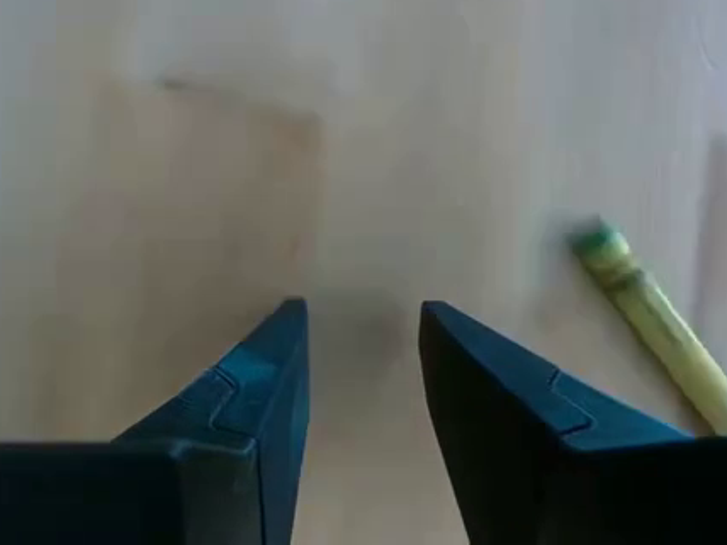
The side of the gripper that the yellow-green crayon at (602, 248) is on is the right.
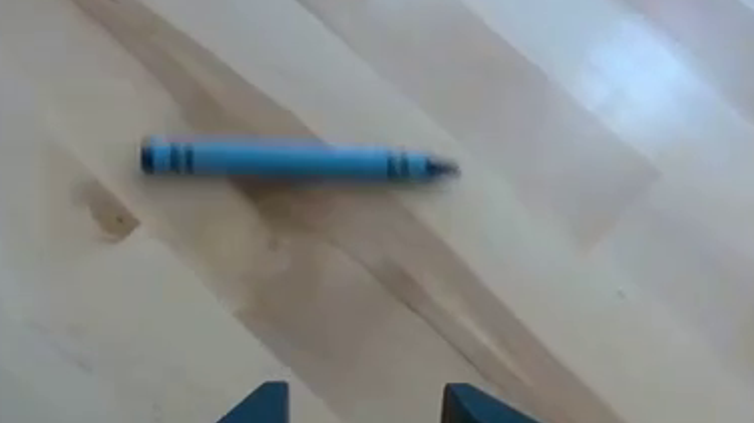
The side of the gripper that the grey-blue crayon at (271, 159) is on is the left.
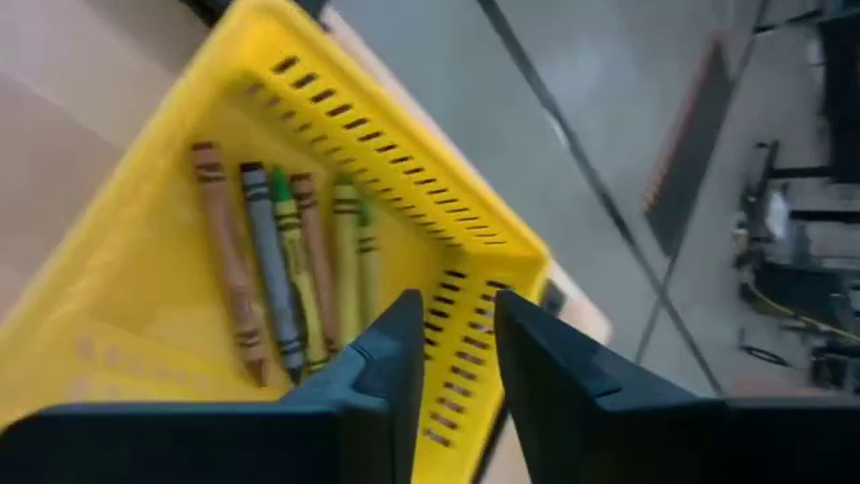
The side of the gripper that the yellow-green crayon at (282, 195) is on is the left.
